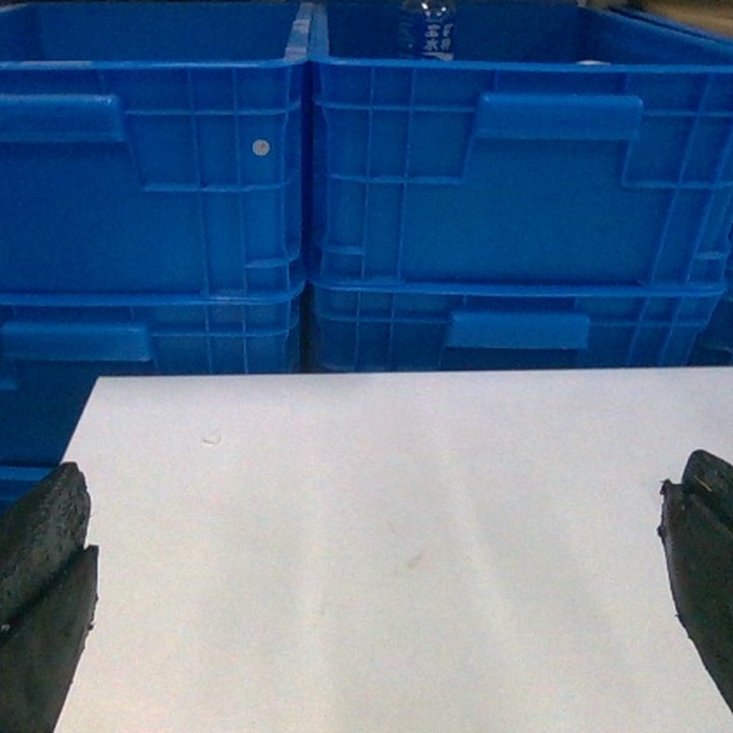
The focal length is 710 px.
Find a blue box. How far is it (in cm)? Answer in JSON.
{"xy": [483, 328], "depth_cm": 51.7}
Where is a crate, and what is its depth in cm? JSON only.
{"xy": [60, 145], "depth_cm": 43.1}
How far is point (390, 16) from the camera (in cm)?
78.8
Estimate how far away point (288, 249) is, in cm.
49.0
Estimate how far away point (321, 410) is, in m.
0.473
